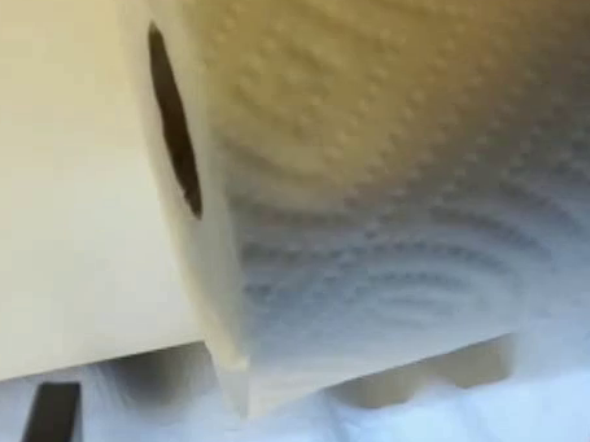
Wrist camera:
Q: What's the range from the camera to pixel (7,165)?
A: Roughly 24.9 centimeters from the viewpoint.
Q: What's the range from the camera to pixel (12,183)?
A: Roughly 25.4 centimeters from the viewpoint.
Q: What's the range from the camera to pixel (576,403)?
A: Roughly 35.8 centimeters from the viewpoint.
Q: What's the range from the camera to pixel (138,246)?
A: Roughly 28.5 centimeters from the viewpoint.
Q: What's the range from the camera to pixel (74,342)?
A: Roughly 30.3 centimeters from the viewpoint.
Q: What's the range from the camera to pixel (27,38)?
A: Roughly 22.8 centimeters from the viewpoint.
